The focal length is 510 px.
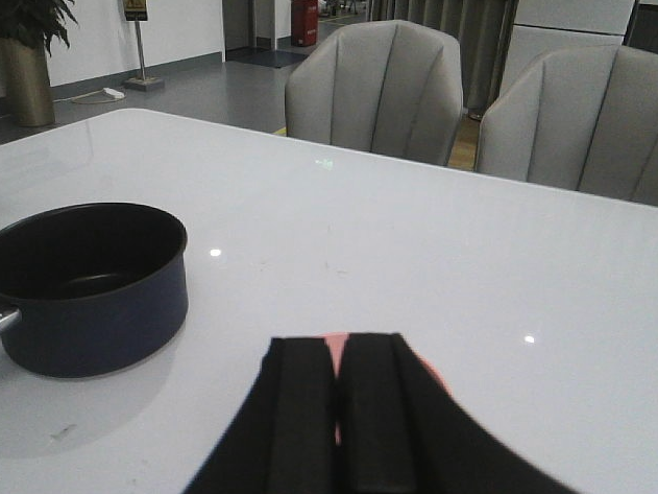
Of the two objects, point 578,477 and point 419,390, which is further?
point 578,477

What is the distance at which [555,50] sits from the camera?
109.8cm

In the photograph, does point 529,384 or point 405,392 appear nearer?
point 405,392

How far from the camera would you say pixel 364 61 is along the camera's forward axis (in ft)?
4.151

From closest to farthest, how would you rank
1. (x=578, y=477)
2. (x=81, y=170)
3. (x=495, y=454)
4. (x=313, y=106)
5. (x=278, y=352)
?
(x=495, y=454) → (x=278, y=352) → (x=578, y=477) → (x=81, y=170) → (x=313, y=106)

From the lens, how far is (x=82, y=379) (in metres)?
0.420

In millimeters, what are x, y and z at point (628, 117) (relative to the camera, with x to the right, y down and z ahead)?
(607, -263, 1038)

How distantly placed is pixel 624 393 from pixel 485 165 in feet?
2.441

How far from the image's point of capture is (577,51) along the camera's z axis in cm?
107.7

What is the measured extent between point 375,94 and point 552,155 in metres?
0.446

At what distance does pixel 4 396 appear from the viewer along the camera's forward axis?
1.324 ft

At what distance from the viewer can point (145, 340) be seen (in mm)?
431

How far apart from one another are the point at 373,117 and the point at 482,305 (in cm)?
87.3

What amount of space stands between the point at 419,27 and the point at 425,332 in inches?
38.49

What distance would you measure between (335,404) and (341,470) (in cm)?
1.2

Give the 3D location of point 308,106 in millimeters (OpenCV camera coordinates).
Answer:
(-52, -355, 1281)

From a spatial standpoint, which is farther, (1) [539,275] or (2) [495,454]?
(1) [539,275]

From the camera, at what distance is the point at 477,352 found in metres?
0.464

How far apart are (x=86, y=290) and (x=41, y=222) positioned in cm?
7.9

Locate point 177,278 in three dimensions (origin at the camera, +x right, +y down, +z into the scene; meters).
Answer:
(-0.130, 0.027, 0.443)

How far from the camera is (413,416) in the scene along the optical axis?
0.075m

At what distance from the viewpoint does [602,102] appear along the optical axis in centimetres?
106.9

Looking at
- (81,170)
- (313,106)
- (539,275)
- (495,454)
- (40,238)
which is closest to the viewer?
(495,454)
